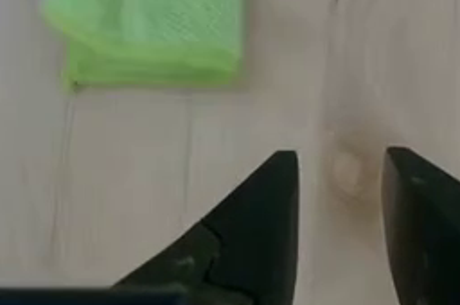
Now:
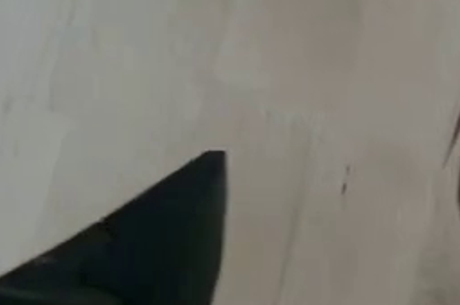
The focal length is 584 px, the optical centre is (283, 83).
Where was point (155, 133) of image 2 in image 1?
[35, 40]
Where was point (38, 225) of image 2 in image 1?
out of view
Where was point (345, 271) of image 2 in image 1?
[250, 137]
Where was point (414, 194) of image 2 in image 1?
[306, 49]
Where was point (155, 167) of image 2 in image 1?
[41, 73]
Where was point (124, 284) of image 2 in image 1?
on the gripper
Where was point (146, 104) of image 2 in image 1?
[21, 13]
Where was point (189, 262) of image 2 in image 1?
on the gripper
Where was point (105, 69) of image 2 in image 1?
out of view
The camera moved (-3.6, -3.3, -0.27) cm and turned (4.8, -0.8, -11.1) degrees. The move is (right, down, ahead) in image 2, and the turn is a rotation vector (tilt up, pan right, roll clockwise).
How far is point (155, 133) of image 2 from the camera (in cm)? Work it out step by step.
Same point in image 1: (35, 40)
Lens distortion: small
Without the rotation = (35, 40) rotated by (-4.8, 0.8, 11.1) degrees = (54, 43)
Shift in x = 54 - 155 = -101 px
Pixels from centre = 54 - 283 = -229 px
Depth = (focal length * move right - pixels from centre * move ahead) / shift = (584 * (-3.6) - (-229) * (-0.27)) / (-101) = (-2102.4 - 61.83) / (-101) = -2164.23 / (-101) = 21.4 cm
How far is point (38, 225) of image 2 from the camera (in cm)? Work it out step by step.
Same point in image 1: out of view, so can't triangulate
Estimated depth ~ 20.4 cm
